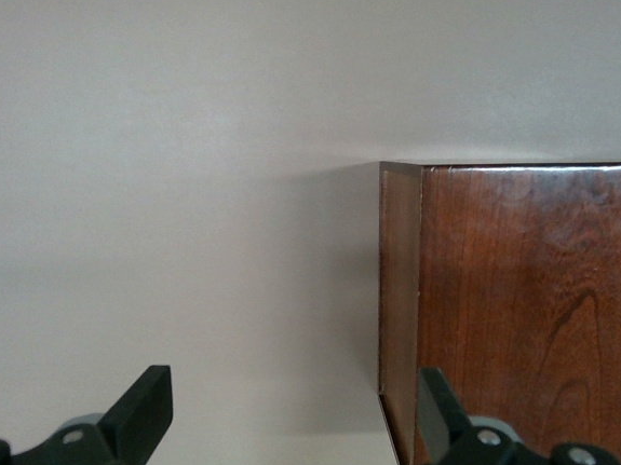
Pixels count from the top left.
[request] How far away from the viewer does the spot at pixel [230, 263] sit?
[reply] 58.9 cm or so.
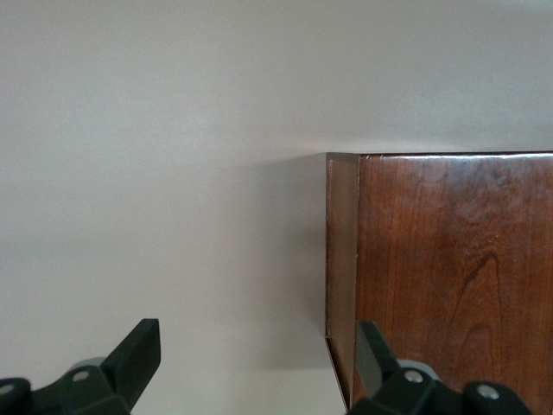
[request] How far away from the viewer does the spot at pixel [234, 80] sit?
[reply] 54.7 cm or so.
